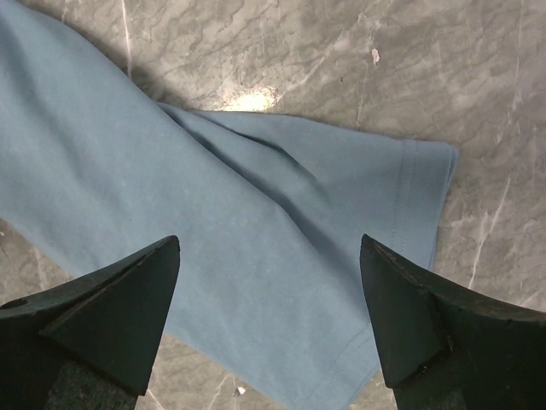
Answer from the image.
### The spot at pixel (18, 17) and the spot at pixel (493, 62): distance, in cm?
~29.1 centimeters

### Would you say the spot at pixel (119, 302) or the spot at pixel (368, 72) is farther from the camera?
The spot at pixel (368, 72)

### Please determine how far apart the spot at pixel (502, 37) and the spot at pixel (184, 132) are. Give it in cm.
~18.7 centimeters

### Please determine how far apart the spot at pixel (119, 302) and the spot at pixel (212, 82) are. Give it in cm.
~15.3 centimeters

### What depth would a depth sensor at the camera report for the spot at pixel (184, 132), in cm?
~22.0 centimeters

### How far back from the lens is the spot at pixel (493, 62), in cm?
~17.0 centimeters

### how much farther is the spot at pixel (18, 17) compared to the spot at pixel (502, 37)
Give it in cm.
~5.3 centimeters

